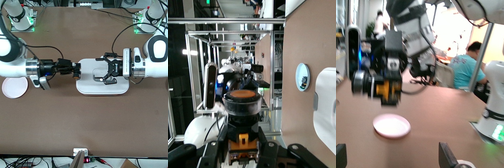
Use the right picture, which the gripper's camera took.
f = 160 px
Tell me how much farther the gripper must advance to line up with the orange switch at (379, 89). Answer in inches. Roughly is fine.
About 7 in.
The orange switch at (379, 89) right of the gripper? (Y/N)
N.
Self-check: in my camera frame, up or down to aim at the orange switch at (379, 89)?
Up.
